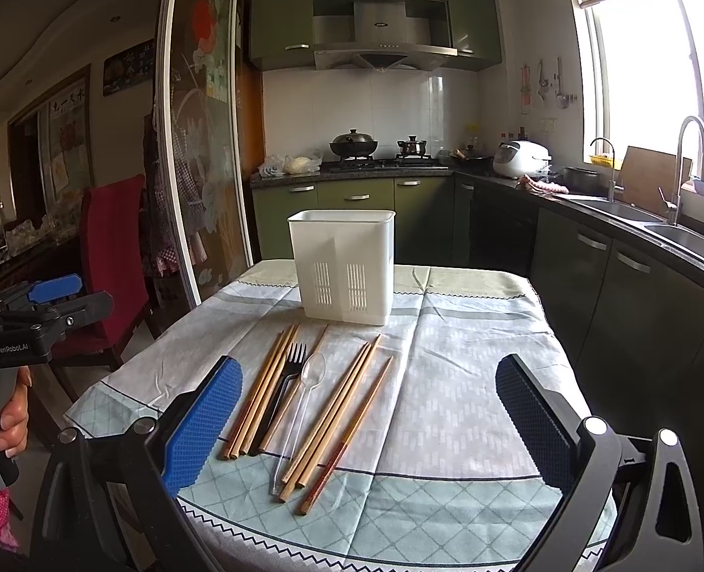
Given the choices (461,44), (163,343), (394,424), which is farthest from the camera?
(461,44)

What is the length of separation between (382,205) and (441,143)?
0.896 meters

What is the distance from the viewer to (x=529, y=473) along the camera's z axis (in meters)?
0.209

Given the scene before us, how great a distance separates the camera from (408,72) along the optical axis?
1968 millimetres

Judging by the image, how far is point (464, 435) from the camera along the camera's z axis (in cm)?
26.4

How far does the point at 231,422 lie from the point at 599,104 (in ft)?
6.581

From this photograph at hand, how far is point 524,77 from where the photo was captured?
1511 mm

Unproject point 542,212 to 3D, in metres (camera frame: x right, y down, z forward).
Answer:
(0.718, -0.274, 0.993)

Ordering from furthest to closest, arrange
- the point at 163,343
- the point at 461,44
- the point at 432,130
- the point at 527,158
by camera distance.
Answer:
the point at 432,130
the point at 461,44
the point at 527,158
the point at 163,343

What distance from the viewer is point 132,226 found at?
3.431ft

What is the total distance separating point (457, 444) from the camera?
256 mm

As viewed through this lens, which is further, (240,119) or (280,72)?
(280,72)

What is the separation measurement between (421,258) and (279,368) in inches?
70.69

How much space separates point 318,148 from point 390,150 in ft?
1.796

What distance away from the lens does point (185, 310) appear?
194.0 cm

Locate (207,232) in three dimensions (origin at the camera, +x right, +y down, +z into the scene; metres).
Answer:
(-0.597, -0.215, 1.171)

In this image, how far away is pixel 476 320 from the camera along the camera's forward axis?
1.459 ft

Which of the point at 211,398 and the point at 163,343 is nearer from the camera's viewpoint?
the point at 211,398

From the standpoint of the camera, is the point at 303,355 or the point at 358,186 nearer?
the point at 303,355

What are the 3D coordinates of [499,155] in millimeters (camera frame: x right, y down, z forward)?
(808, -712, 1464)

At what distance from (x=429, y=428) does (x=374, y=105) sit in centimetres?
234.5

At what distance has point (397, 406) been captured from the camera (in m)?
0.309

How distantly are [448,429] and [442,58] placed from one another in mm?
2212
